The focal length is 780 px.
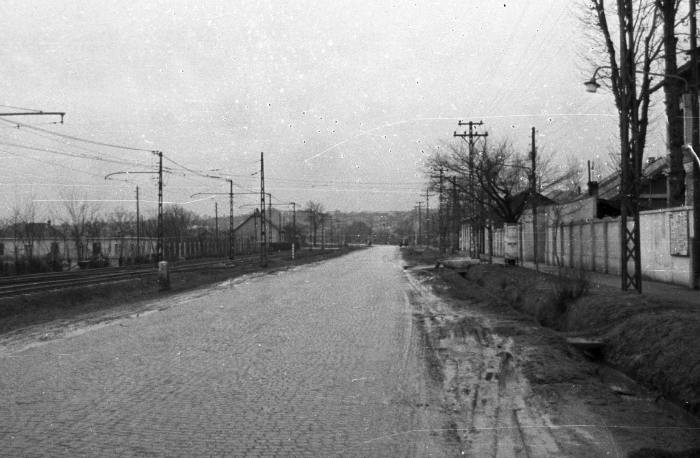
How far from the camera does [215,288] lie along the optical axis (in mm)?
31914

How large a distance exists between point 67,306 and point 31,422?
18.3m

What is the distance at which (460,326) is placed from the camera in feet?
57.7

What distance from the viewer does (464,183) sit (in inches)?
2509

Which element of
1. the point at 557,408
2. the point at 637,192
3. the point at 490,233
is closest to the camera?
the point at 557,408

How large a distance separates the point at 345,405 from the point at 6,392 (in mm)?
4109

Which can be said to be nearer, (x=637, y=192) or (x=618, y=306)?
(x=618, y=306)

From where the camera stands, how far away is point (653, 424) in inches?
325

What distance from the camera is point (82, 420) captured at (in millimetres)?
7776

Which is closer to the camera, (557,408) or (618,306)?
(557,408)

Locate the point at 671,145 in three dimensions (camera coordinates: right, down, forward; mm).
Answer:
(11653, -3021, 28511)

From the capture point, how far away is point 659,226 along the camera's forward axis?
25208 millimetres

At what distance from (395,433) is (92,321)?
13.0m

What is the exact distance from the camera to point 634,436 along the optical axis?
767cm

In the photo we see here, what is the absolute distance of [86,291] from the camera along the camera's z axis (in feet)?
93.4

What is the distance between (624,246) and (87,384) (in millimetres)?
14184

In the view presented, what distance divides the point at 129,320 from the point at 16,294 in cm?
895

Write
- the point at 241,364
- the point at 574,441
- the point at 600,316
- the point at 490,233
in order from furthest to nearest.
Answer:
1. the point at 490,233
2. the point at 600,316
3. the point at 241,364
4. the point at 574,441

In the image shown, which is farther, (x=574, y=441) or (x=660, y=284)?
(x=660, y=284)

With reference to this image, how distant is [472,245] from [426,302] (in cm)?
5581

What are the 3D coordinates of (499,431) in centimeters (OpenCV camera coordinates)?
(149, 201, 784)

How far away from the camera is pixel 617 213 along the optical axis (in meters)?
43.8

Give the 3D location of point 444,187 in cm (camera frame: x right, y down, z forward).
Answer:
(841, -368, 6970)
